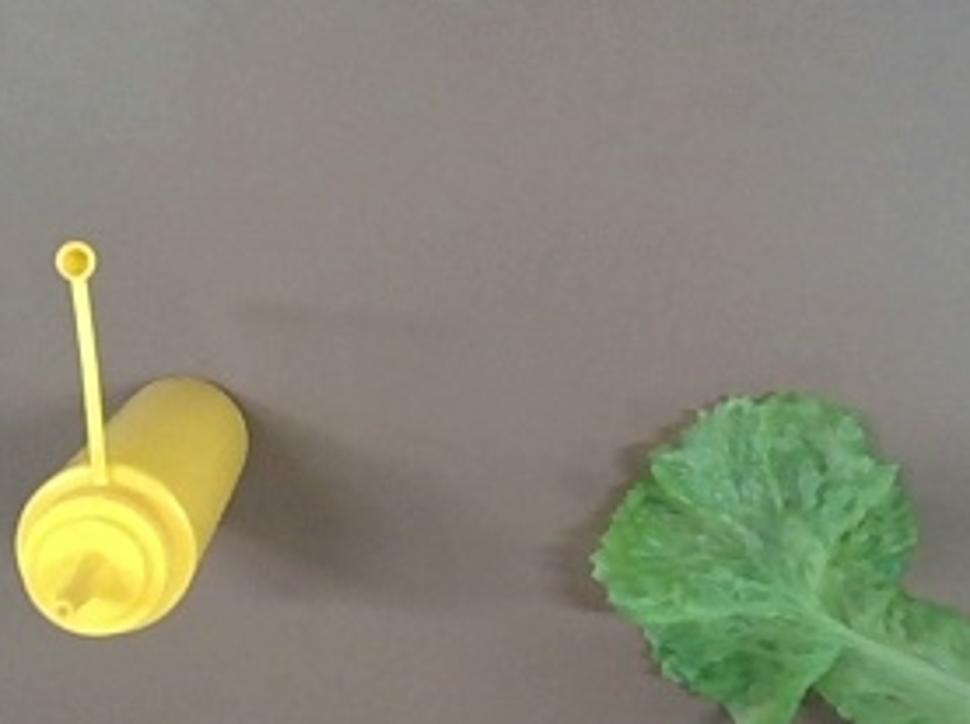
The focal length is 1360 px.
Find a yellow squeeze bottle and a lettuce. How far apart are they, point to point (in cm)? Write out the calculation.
Yellow squeeze bottle: pixel (117, 526), depth ≈ 34.5 cm
Lettuce: pixel (758, 557), depth ≈ 48.2 cm
Offset across the image ≈ 19.6 cm
Depth offset = 48.2 − 34.5 = 13.7 cm
Straight-line distance = √(offset across the image² + depth offset²) = √(19.6² + 13.7²) = 23.9 cm
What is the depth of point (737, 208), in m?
0.479
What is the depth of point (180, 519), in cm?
36.0
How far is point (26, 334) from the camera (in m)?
0.488
